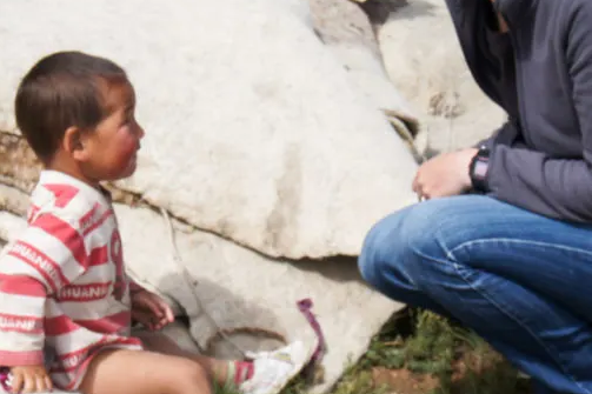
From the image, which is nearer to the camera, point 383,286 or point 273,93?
point 383,286

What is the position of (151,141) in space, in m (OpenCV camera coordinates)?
(-0.39, -0.15, 3.90)

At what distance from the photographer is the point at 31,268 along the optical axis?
3.10 m

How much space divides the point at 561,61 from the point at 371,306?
1.13m

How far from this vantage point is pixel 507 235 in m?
3.05

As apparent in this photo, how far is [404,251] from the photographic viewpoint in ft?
10.5

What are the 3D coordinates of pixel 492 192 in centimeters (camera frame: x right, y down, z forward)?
(44, -1, 320)

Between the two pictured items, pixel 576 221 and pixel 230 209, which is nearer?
pixel 576 221

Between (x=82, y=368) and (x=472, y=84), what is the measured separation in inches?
104

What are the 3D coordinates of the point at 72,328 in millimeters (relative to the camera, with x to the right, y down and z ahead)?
(-493, 290, 3221)

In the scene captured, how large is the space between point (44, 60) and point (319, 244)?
0.98m

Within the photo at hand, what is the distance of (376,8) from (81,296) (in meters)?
2.81

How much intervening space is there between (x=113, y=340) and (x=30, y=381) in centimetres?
23

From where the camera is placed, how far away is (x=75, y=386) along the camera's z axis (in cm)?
322

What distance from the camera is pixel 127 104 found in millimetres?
3201

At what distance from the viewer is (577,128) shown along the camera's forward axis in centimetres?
302

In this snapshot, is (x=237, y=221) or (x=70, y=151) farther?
(x=237, y=221)

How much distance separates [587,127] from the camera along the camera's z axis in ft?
9.50

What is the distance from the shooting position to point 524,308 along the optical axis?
3109mm

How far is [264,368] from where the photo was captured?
3.55 meters

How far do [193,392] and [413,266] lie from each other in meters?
0.56
